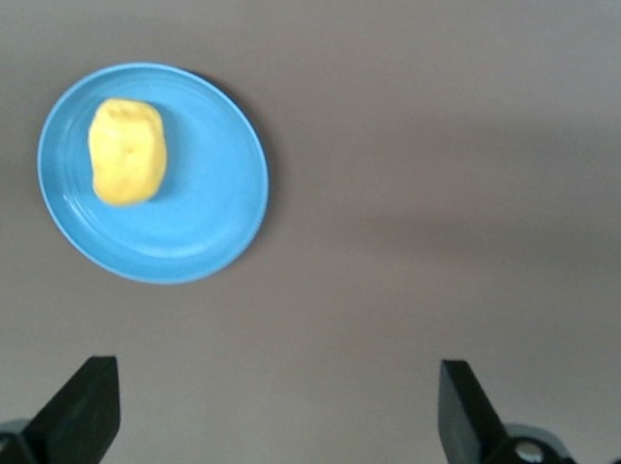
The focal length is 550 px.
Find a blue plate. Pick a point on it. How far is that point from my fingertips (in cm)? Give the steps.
Where the fingertips would meet: at (284, 371), depth ~ 16.4 cm
Blue plate: at (173, 238), depth ~ 50.2 cm
Ahead = object depth - fingertip depth = 50.2 - 16.4 = 33.8 cm
Right of the fingertips ~ -12.4 cm
Down from the fingertips ~ 0.0 cm
Straight-line distance = sqrt(ahead**2 + right**2 + down**2) = sqrt(33.8**2 + (-12.4)**2 + 0.0**2) = 36.0 cm
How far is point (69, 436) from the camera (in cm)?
12.0
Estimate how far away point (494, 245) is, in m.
0.50
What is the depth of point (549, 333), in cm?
52.7
